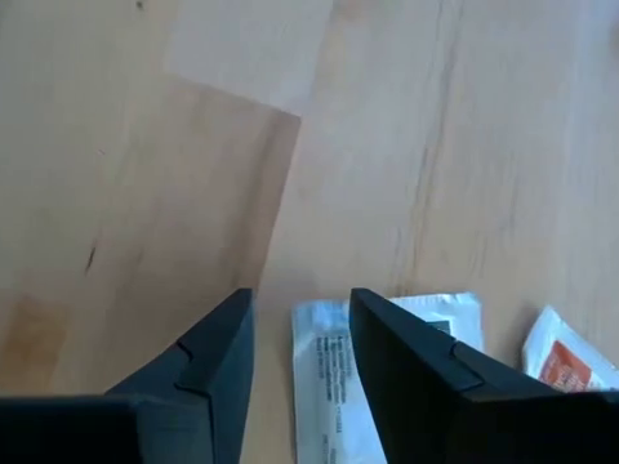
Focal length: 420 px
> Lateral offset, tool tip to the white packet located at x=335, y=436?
right 0.8 cm
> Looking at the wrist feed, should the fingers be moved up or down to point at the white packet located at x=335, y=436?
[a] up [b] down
[b]
